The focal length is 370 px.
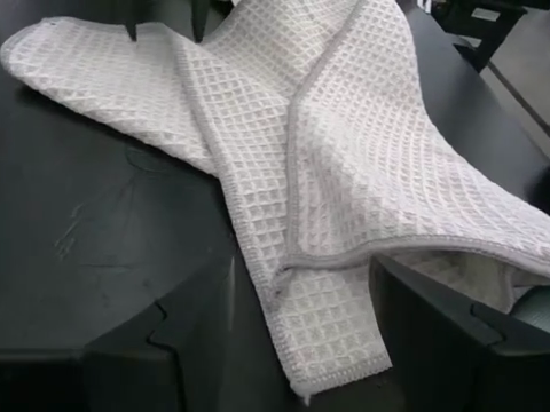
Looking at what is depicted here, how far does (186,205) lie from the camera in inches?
7.40

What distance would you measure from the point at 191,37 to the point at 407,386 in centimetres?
27.3

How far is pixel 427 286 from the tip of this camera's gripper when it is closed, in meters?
0.04

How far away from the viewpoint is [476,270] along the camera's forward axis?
170mm

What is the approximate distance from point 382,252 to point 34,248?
0.15m

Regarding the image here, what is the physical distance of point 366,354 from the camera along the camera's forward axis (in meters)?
0.15

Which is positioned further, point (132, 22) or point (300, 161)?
point (132, 22)

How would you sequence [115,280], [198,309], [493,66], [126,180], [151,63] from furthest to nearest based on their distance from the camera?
1. [493,66]
2. [151,63]
3. [126,180]
4. [115,280]
5. [198,309]

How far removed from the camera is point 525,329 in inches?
2.52

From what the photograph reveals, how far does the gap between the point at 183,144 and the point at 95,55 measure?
9.2 centimetres

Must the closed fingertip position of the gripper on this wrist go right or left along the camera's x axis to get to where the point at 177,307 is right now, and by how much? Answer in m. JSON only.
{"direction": "left", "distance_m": 0.028}

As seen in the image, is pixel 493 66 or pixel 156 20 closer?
pixel 156 20

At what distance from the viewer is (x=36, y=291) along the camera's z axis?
14.4 centimetres

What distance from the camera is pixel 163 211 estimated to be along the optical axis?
183mm

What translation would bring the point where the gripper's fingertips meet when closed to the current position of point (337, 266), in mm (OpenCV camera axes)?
(20, 8, 64)

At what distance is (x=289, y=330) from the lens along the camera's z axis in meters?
0.16

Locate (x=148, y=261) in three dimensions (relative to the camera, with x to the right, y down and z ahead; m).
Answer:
(-0.056, 0.025, 0.163)

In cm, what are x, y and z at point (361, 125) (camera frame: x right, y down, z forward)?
(5.3, -5.0, 23.1)

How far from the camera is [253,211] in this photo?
0.609 feet

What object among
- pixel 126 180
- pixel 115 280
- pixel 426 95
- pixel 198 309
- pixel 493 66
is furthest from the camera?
pixel 493 66

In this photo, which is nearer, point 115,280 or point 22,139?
point 115,280

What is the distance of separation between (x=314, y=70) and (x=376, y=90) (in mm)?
45

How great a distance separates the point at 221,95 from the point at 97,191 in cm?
9.4

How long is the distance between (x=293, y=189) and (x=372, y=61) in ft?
0.42

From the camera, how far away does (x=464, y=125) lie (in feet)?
0.99

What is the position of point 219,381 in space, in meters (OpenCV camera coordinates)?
(-0.013, 0.042, 0.087)

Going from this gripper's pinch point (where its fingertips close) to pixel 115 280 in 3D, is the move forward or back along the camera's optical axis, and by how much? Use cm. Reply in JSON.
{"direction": "forward", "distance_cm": 4.4}
